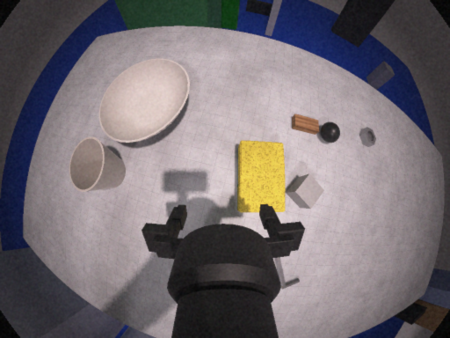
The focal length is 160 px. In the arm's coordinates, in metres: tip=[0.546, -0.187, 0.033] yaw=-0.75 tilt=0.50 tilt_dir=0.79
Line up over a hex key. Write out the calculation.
Hex key: at (282, 275)
Where the gripper would land: (221, 205)
Offset right in the picture: about 0.100 m
Offset up in the picture: about -0.125 m
Picture right, in the arm's axes = (cos(yaw), sin(yaw)) = (cos(-0.75), sin(-0.75)) = (0.732, -0.682)
Picture up, in the arm's axes = (-sin(yaw), cos(yaw)) = (0.682, 0.732)
Move = offset right * picture right + offset up * picture up = 0.100 * (0.732, -0.682) + (-0.125) * (0.682, 0.732) = (-0.012, -0.160) m
Goal = tip + move = (0.546, -0.187) + (-0.012, -0.160) = (0.534, -0.347) m
Length of the move = sqrt((-0.012)^2 + (-0.160)^2) = 0.160 m
Lined up before the move (within 0.02 m)? 0.160 >= 0.02, so no
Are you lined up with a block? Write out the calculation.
Block: at (305, 191)
Where the gripper would land: (221, 205)
Offset right in the picture: about 0.122 m
Offset up in the picture: about 0.017 m
Picture right, in the arm's axes = (cos(yaw), sin(yaw)) = (cos(-0.75), sin(-0.75)) = (0.732, -0.682)
Picture up, in the arm's axes = (-sin(yaw), cos(yaw)) = (0.682, 0.732)
Move = offset right * picture right + offset up * picture up = 0.122 * (0.732, -0.682) + 0.017 * (0.682, 0.732) = (0.101, -0.071) m
Goal = tip + move = (0.546, -0.187) + (0.101, -0.071) = (0.647, -0.258) m
Length of the move = sqrt(0.101^2 + (-0.071)^2) = 0.123 m
Lined up (within 0.02 m)? 0.123 >= 0.02, so no
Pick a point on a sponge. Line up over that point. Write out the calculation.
Sponge: at (260, 176)
Where the gripper would land: (221, 205)
Offset right in the picture: about 0.054 m
Offset up in the picture: about 0.041 m
Picture right, in the arm's axes = (cos(yaw), sin(yaw)) = (cos(-0.75), sin(-0.75)) = (0.732, -0.682)
Picture up, in the arm's axes = (-sin(yaw), cos(yaw)) = (0.682, 0.732)
Move = offset right * picture right + offset up * picture up = 0.054 * (0.732, -0.682) + 0.041 * (0.682, 0.732) = (0.067, -0.007) m
Goal = tip + move = (0.546, -0.187) + (0.067, -0.007) = (0.613, -0.194) m
Length of the move = sqrt(0.067^2 + (-0.007)^2) = 0.067 m
Lined up before the move (within 0.02 m)? 0.067 >= 0.02, so no
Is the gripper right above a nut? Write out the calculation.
Nut: at (365, 136)
Where the gripper would land: (221, 205)
Offset right in the picture: about 0.317 m
Offset up in the picture: about 0.127 m
Picture right, in the arm's axes = (cos(yaw), sin(yaw)) = (cos(-0.75), sin(-0.75)) = (0.732, -0.682)
Picture up, in the arm's axes = (-sin(yaw), cos(yaw)) = (0.682, 0.732)
Move = offset right * picture right + offset up * picture up = 0.317 * (0.732, -0.682) + 0.127 * (0.682, 0.732) = (0.319, -0.123) m
Goal = tip + move = (0.546, -0.187) + (0.319, -0.123) = (0.865, -0.310) m
Length of the move = sqrt(0.319^2 + (-0.123)^2) = 0.342 m
Lined up (within 0.02 m)? 0.342 >= 0.02, so no
